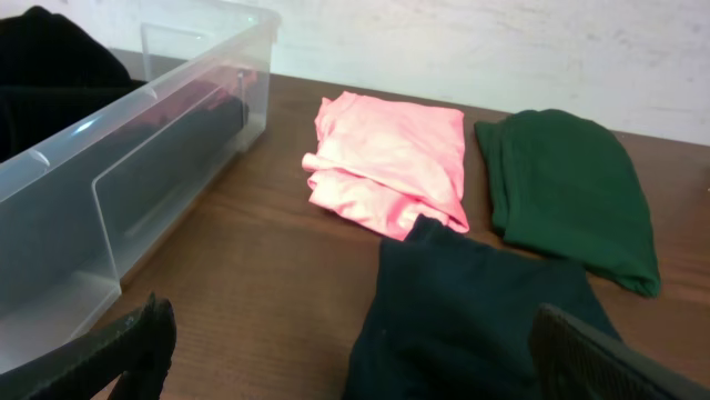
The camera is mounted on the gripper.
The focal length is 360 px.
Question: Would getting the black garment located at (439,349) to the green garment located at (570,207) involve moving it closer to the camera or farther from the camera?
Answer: farther

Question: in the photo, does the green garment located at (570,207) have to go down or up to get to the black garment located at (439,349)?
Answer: down

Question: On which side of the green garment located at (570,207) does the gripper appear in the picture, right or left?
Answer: left

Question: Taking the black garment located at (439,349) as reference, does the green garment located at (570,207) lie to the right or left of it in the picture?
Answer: right

